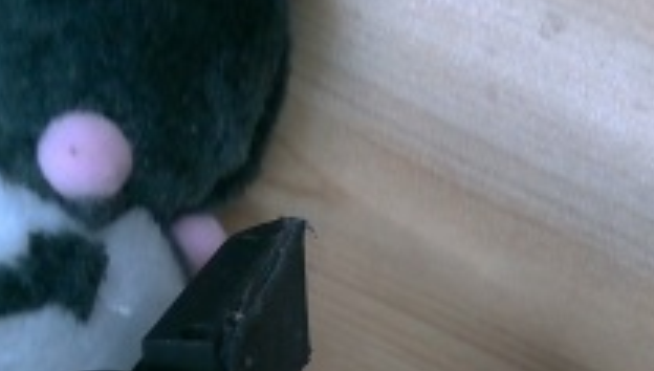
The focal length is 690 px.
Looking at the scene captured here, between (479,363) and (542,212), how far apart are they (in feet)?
0.099

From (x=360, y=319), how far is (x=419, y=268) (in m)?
0.014

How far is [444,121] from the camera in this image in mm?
128

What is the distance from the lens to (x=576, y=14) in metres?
0.128

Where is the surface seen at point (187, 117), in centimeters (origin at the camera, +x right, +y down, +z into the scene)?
(-1.8, -0.9, 9.7)

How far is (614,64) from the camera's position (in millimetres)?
126

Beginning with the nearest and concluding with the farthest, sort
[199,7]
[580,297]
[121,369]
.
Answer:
[121,369] < [199,7] < [580,297]

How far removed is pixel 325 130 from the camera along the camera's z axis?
0.130m

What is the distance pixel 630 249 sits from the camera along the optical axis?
0.120 metres

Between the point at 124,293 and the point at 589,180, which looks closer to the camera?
the point at 124,293

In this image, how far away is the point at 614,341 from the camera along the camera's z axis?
11.7 centimetres

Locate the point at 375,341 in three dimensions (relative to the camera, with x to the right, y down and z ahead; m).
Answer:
(0.009, 0.028, 0.122)

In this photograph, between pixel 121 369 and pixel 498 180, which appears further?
pixel 498 180

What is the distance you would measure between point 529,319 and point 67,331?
0.076 metres

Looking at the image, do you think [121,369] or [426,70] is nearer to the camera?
[121,369]

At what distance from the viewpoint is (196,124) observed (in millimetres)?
99

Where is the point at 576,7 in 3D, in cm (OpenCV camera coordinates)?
(4.8, -3.4, 12.9)

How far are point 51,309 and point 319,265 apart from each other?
52 millimetres

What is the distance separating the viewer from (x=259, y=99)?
0.107m

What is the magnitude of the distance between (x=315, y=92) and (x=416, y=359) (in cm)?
5.3

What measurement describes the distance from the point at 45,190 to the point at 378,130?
0.060m

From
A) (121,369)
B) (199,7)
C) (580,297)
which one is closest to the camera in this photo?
(121,369)

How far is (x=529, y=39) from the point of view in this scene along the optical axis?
0.421 feet
